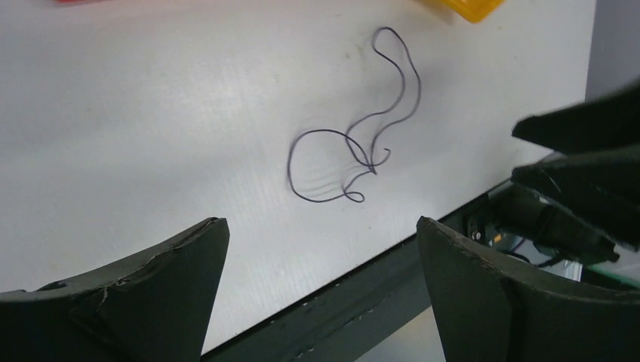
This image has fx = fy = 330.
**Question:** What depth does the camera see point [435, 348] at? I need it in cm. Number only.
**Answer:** 53.2

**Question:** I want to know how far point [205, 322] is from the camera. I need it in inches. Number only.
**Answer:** 4.9

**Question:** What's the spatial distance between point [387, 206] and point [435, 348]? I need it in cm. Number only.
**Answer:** 30.2

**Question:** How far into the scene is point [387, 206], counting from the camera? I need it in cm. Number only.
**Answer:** 39.4

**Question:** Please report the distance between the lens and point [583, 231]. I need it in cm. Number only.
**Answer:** 41.7

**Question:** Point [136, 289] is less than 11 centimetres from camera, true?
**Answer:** yes

